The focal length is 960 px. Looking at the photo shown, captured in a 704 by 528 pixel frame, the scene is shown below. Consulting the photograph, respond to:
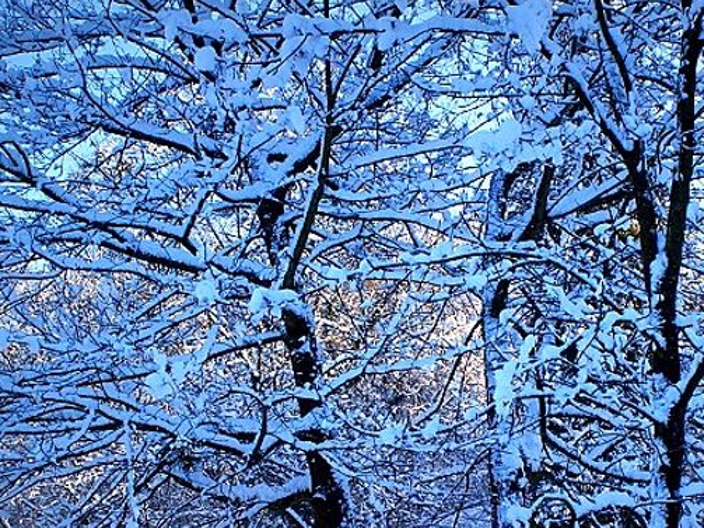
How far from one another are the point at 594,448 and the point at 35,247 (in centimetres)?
458

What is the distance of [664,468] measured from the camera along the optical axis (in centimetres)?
543

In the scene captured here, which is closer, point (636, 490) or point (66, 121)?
point (636, 490)

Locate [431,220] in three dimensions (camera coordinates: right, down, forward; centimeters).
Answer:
(62, -33, 733)

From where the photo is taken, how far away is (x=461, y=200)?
8436 millimetres

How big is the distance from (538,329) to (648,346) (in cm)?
154

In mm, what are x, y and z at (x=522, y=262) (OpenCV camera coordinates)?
(1278, -8, 7065)

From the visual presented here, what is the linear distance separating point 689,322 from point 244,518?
202 inches

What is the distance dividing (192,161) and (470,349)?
326 cm

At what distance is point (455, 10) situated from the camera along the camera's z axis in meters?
7.96

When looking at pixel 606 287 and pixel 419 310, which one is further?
pixel 419 310

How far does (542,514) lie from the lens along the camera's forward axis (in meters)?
6.96

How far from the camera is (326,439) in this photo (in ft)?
26.1

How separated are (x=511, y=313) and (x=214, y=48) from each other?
10.7 ft

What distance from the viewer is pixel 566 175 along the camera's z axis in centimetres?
917

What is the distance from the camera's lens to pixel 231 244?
848cm

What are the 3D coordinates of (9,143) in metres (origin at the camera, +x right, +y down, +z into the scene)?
(-2.41, -0.84, 7.22)

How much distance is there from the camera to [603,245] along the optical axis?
7.50 m

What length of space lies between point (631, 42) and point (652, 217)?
63.4 inches

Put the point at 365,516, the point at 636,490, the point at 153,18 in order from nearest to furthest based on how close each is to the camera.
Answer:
the point at 636,490 → the point at 153,18 → the point at 365,516

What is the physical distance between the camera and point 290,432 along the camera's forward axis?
22.9ft

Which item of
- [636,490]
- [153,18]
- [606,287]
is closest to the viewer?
[636,490]
